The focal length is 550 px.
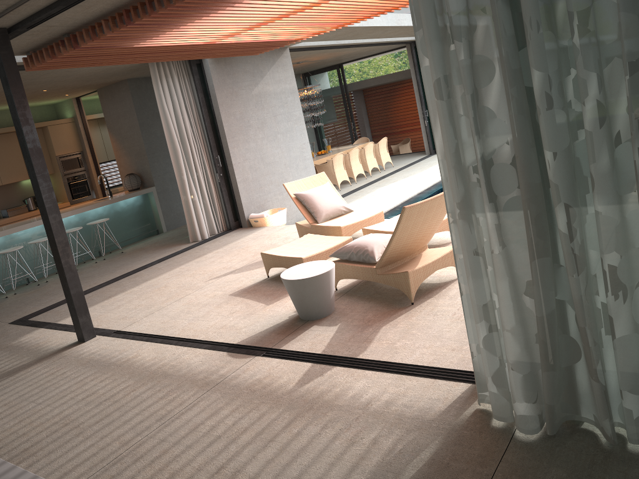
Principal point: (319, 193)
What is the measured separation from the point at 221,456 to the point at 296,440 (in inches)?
16.0

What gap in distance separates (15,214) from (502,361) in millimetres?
10580

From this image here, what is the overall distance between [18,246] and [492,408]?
25.4 feet

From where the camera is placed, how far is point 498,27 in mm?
2239

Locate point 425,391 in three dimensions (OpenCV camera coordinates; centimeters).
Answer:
(60, 112, 312)

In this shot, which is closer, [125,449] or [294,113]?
[125,449]

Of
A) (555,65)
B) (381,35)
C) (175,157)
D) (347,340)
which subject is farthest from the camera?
(381,35)

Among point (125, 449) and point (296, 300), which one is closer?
point (125, 449)

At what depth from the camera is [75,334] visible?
18.1 feet

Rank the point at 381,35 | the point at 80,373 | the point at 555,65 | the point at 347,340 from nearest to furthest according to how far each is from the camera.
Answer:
the point at 555,65 < the point at 347,340 < the point at 80,373 < the point at 381,35

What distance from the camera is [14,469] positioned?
2757mm

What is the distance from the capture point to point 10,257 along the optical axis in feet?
27.8

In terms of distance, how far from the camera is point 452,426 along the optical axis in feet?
9.05

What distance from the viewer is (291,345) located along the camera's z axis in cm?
420

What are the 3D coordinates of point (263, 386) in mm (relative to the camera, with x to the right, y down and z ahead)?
(-364, 1261, 3598)

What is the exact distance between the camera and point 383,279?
15.2 ft

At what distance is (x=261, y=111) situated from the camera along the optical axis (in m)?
9.85

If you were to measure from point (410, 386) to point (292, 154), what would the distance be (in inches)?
297

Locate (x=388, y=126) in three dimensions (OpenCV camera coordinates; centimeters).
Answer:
(271, -263, 2169)

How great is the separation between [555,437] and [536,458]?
0.56ft

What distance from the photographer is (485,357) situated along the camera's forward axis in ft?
8.72

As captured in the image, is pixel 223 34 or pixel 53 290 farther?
pixel 53 290

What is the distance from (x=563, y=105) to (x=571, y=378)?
4.17ft
